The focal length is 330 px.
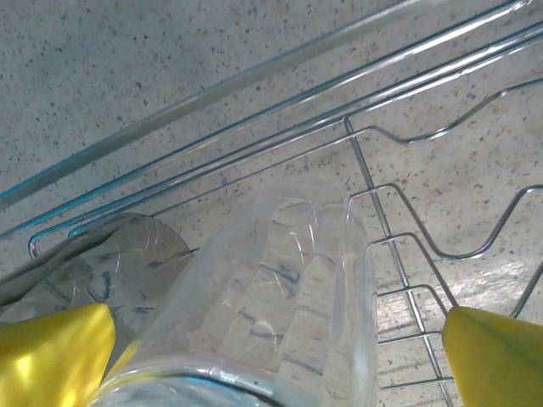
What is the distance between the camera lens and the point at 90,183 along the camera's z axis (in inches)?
9.31

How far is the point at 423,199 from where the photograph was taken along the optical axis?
0.654 ft

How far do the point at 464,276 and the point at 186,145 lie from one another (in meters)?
0.20

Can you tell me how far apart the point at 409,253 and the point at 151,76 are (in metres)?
0.20

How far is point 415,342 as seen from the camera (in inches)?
8.64

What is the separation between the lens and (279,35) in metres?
0.19

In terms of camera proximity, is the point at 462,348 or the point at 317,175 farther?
the point at 317,175

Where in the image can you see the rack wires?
(366, 175)

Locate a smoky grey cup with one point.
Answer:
(110, 262)

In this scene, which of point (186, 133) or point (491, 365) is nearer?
point (491, 365)

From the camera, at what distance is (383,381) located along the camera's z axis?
22.9cm

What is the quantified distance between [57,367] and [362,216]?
0.17 m

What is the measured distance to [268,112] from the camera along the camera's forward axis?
0.669 ft

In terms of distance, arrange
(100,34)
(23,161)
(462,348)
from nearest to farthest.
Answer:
1. (462,348)
2. (100,34)
3. (23,161)

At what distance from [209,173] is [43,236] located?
14.7 cm

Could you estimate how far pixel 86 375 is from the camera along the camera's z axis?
0.08 metres

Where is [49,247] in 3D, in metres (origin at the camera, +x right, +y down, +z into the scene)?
(-0.174, 0.035, 0.256)

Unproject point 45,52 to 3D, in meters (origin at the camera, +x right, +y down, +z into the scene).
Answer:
(-0.153, -0.102, 0.221)

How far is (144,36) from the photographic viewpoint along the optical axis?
20.7cm

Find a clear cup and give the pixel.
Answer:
(279, 289)
